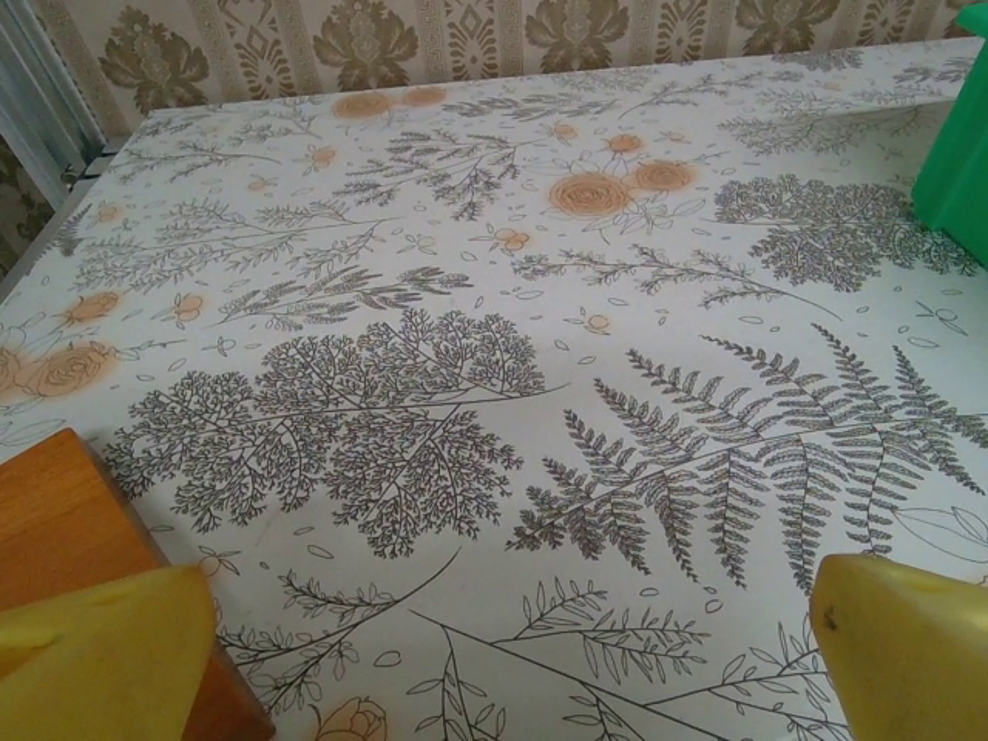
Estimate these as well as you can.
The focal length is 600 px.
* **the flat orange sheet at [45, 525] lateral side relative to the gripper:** left
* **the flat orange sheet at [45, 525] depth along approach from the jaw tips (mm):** 64
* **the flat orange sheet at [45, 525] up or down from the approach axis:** down
